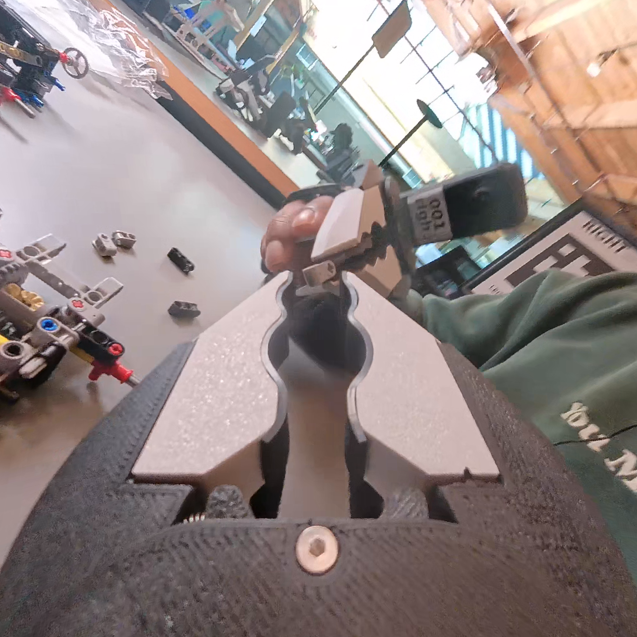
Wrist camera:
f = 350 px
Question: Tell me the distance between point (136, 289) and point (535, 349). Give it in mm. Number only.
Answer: 336

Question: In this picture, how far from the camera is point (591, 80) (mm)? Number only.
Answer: 3767

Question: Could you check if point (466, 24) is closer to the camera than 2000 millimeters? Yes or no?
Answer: No

